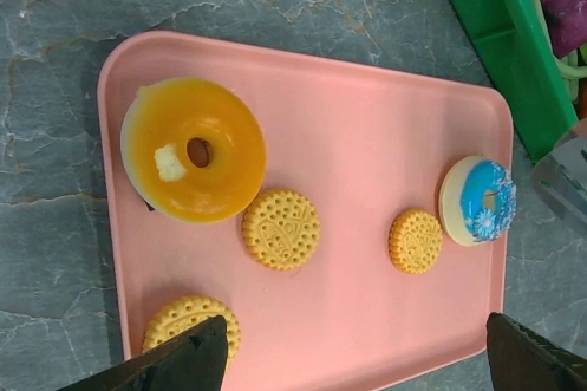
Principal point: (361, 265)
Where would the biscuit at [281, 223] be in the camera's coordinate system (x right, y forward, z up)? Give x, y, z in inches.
(-1.8, 10.6, 1.0)

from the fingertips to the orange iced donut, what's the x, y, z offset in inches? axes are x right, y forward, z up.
(-3.1, 2.7, 3.0)

